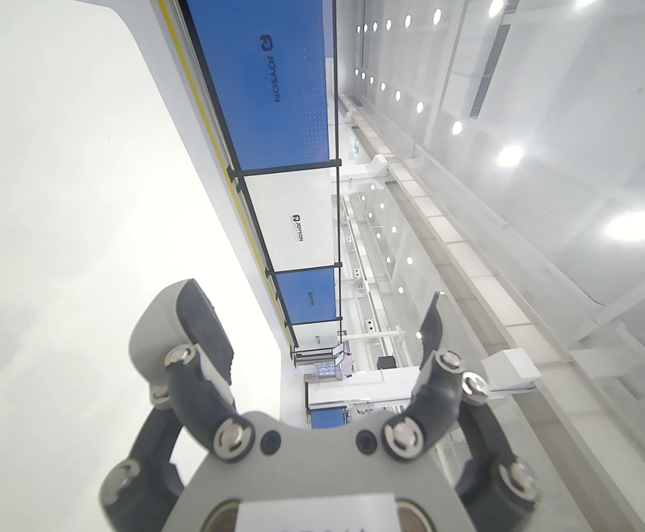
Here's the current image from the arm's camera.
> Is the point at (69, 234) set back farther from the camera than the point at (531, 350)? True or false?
false
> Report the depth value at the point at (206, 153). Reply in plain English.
Depth: 6.1 ft.
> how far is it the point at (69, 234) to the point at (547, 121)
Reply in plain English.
Straight line: 12.8 ft.
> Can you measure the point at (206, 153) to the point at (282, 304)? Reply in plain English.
Roughly 6.6 ft.
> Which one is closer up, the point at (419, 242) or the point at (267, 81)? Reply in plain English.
The closer one is the point at (267, 81).
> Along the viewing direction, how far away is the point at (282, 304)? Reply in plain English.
It's about 10.7 ft away.
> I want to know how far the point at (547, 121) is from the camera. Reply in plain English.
That's 7.8 ft.
